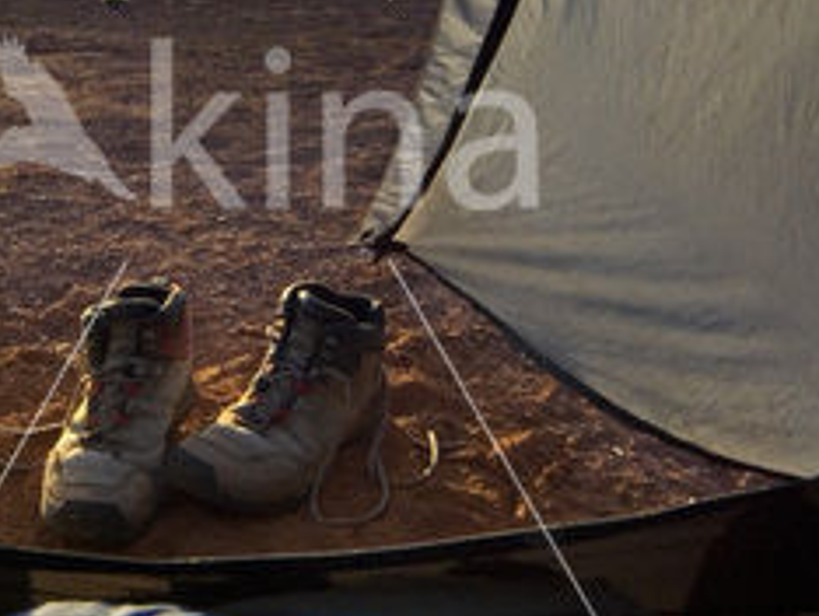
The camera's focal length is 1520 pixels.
the hiking boot at (x=120, y=418)–the surface at (x=719, y=222) distance: 0.59 m
deeper of the surface at (x=390, y=243) and the hiking boot at (x=120, y=418): The surface at (x=390, y=243)
Euclidean distance the surface at (x=390, y=243) to the surface at (x=334, y=519): 0.53 m
